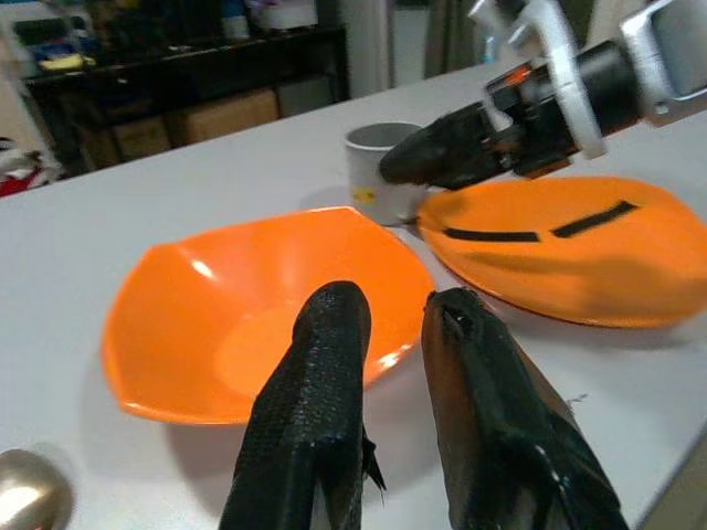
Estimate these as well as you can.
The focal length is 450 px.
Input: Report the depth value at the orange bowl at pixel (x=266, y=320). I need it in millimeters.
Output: About 324 mm.
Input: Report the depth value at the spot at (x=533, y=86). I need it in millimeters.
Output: About 233 mm.
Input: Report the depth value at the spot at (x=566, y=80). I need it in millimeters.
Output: About 220 mm.
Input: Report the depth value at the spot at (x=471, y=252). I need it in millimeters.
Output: About 377 mm.
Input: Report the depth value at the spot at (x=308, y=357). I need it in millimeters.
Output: About 70 mm.
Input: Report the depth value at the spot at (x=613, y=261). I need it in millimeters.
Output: About 357 mm.
